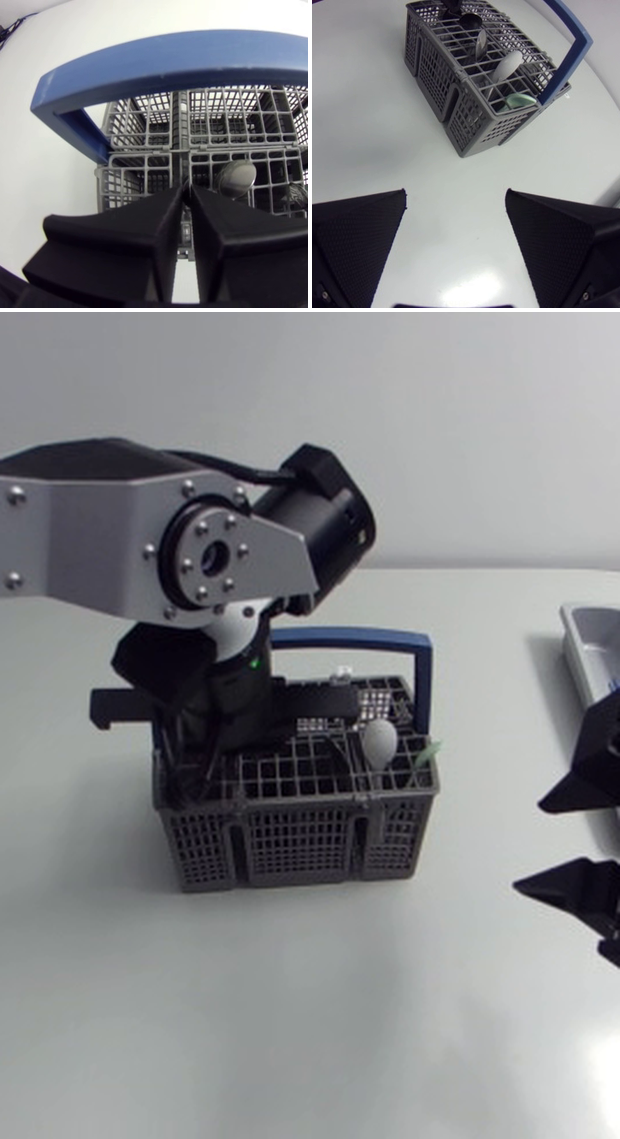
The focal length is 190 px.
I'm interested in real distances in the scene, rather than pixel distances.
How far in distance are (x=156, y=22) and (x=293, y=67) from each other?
1.310 feet

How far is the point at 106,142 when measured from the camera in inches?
5.52

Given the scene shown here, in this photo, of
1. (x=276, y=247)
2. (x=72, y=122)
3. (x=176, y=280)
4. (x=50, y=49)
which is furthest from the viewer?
(x=50, y=49)

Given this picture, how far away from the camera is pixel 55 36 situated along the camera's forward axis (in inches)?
15.80

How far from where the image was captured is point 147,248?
0.038 meters

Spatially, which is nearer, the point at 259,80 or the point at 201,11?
the point at 259,80

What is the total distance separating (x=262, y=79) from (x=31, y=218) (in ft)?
1.208

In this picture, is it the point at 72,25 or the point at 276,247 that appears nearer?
the point at 276,247

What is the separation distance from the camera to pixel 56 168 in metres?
0.292

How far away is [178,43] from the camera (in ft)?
0.149

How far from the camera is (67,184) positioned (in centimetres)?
28.1

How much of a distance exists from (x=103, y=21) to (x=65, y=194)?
0.387 metres

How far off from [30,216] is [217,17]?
1.742ft

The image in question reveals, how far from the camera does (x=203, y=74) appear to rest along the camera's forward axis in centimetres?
4.4

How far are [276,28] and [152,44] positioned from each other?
0.427 m

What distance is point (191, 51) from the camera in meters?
0.044

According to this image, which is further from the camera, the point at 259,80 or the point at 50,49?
the point at 50,49

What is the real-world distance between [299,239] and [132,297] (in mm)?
39

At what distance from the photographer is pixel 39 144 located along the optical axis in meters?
0.311

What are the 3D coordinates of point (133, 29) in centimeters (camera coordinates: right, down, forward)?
(-5.2, -25.7, 34.5)

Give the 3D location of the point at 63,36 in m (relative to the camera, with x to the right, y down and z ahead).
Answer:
(-0.245, -0.287, 0.391)

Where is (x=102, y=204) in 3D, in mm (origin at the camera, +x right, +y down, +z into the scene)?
(-39, 37, 139)

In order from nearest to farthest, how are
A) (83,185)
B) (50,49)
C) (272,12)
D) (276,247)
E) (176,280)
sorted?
(276,247), (176,280), (83,185), (272,12), (50,49)
